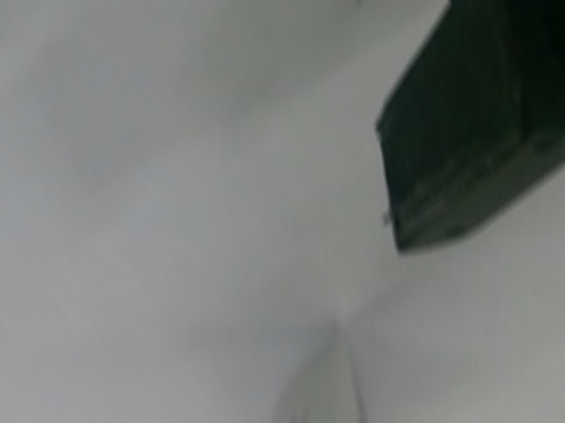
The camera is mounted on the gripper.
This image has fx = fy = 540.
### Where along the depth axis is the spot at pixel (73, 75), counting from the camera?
13.7cm.

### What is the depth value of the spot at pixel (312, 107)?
14.3cm, roughly.

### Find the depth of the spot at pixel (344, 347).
It's 17.8cm away.

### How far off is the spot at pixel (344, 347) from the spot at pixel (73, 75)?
That's roughly 11.7cm.

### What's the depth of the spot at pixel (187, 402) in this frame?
Maybe 20.0cm.

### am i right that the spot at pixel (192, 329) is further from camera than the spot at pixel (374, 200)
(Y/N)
Y

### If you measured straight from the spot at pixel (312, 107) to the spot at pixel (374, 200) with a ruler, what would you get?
About 3.3cm.

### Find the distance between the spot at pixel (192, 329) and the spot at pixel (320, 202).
Approximately 6.4cm.

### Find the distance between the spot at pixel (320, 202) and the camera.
Approximately 15.7cm.

